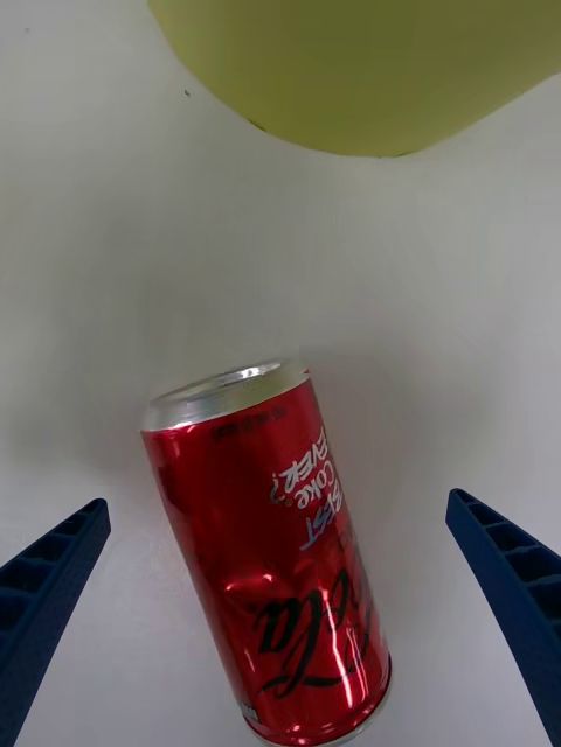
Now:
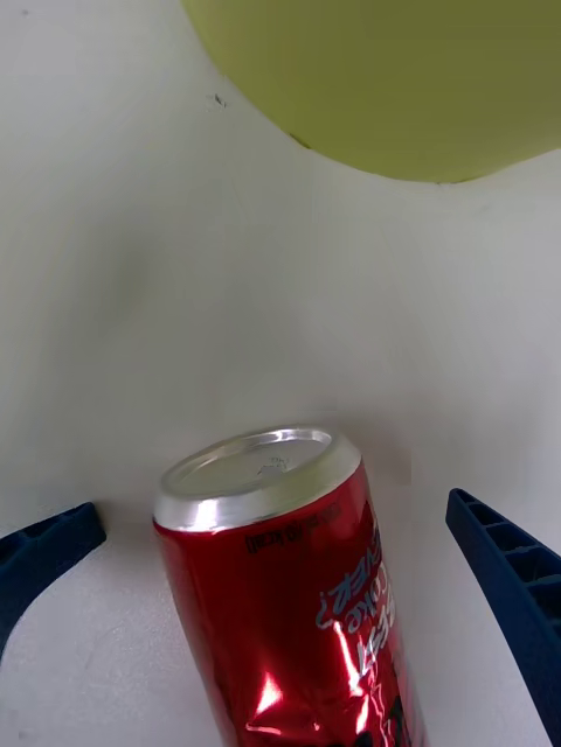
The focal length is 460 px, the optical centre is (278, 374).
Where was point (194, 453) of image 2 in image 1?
[177, 392]
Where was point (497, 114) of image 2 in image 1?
[398, 93]
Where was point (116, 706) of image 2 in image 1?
[120, 611]
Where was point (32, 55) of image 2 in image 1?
[29, 61]
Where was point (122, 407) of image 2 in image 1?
[115, 354]
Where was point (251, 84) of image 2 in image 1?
[212, 78]
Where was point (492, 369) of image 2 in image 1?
[433, 316]
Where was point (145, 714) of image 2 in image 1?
[145, 619]
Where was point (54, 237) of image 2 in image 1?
[53, 212]
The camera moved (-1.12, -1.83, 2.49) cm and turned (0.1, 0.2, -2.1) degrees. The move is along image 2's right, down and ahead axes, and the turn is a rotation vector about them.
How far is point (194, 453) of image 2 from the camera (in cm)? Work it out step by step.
Match in image 1: (177, 392)
Lens distortion: small
Without the rotation = (177, 392) rotated by (-0.1, -0.2, 2.1) degrees = (175, 389)
Disparity in y = 389 - 453 = -64 px
Pixels from centre = 389 - 374 = 15 px
Depth = (focal length * move down - pixels from centre * move ahead) / disparity = (460 * (-1.83) - 15 * 2.49) / (-64) = (-841.8 - 37.35) / (-64) = -879.15 / (-64) = 13.7 cm
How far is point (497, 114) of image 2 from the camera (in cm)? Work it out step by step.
Match in image 1: (398, 93)
Lens distortion: small
Without the rotation = (398, 93) rotated by (-0.1, -0.2, 2.1) degrees = (406, 99)
Disparity in x = 406 - 497 = -91 px
Pixels from centre = 406 - 278 = 128 px
Depth = (focal length * move right - pixels from centre * move ahead) / disparity = (460 * (-1.12) - 128 * 2.49) / (-91) = (-515.2 - 318.72) / (-91) = -833.92 / (-91) = 9.2 cm
